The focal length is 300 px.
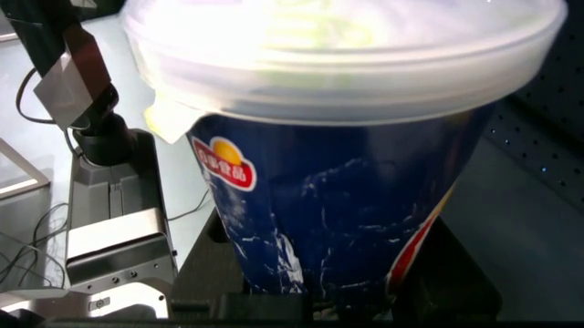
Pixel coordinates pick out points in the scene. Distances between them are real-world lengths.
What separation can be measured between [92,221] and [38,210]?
1321 millimetres

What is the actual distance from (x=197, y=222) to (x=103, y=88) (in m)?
0.931

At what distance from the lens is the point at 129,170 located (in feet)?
1.781

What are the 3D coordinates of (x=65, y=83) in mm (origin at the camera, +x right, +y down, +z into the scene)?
(-321, -114, 425)

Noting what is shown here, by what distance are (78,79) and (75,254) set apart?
0.256 metres

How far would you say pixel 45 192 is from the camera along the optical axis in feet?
4.906

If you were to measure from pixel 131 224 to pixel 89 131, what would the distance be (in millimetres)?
172

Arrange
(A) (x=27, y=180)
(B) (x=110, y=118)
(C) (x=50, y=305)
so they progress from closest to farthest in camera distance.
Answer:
(C) (x=50, y=305)
(B) (x=110, y=118)
(A) (x=27, y=180)

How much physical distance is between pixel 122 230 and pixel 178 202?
3.139 feet

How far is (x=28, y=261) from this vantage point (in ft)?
4.234

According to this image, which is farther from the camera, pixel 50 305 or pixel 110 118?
pixel 110 118

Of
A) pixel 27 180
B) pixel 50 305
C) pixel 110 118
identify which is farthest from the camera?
pixel 27 180

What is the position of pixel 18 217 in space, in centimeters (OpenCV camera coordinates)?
(-129.0, 25.9, 141.9)

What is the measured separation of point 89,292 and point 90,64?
0.333m

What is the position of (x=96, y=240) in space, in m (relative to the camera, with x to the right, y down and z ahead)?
(-0.296, 0.118, 0.455)

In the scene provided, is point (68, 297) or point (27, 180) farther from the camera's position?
point (27, 180)

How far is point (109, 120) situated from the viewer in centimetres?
51.2

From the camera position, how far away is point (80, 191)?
1.684 ft

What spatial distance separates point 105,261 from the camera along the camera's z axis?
0.445m

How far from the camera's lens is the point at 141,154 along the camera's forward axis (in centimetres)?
56.9

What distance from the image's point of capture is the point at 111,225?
472mm

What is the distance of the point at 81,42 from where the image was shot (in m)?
0.417
